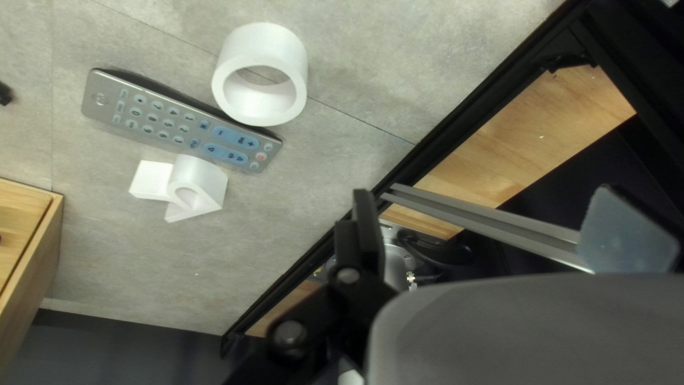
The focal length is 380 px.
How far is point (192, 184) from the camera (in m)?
0.346
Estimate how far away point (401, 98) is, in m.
0.327
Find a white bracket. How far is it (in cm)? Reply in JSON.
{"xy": [186, 182], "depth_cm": 34.4}
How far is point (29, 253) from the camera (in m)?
0.369
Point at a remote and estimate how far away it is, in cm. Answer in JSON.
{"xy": [155, 117], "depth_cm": 30.3}
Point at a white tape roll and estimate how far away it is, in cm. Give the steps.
Pixel: (260, 44)
Edge pixels: (258, 126), (261, 22)
Size in pixels = √((261 − 258)² + (126 − 22)²) = 104 px
Actual size ≈ 7.2 cm
Depth = focal length × actual size ÷ size in pixels = 380 × 7.2 ÷ 104 = 26.3 cm
